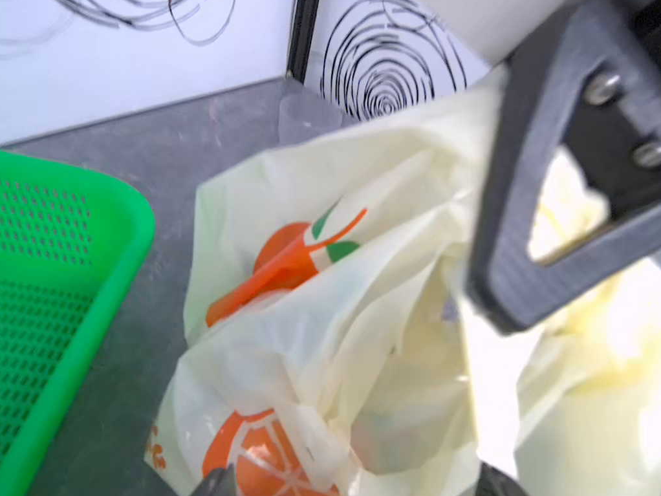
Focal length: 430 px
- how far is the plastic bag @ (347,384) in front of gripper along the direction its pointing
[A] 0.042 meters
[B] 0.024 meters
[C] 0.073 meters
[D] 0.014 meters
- B
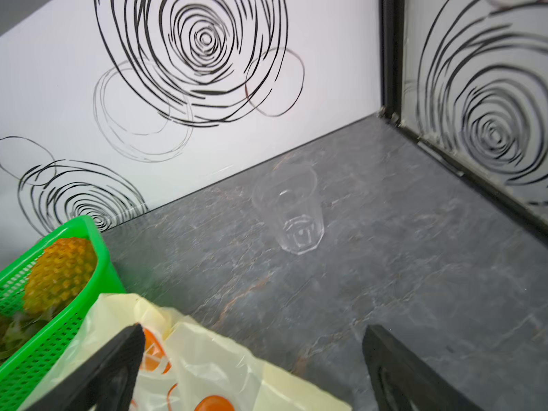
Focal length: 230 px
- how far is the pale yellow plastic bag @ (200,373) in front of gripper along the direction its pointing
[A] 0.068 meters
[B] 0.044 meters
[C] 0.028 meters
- A
